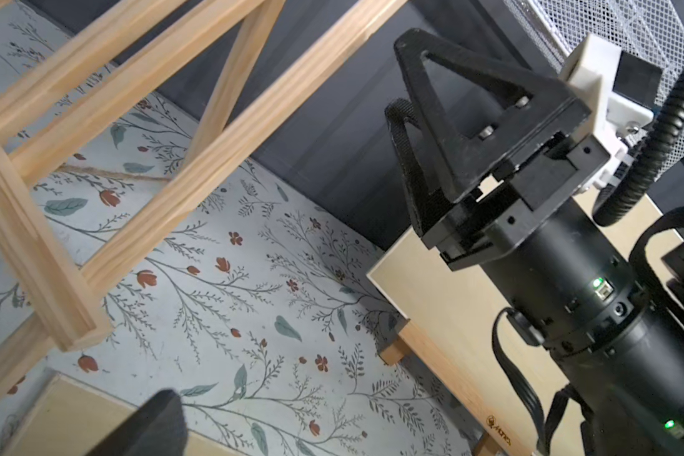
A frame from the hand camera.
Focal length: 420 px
(1) How far are the pincers' tips from the bare wooden easel at (68, 321) (centimeters)? Roughly is fine. Return JSON.
Solution: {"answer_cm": 16}
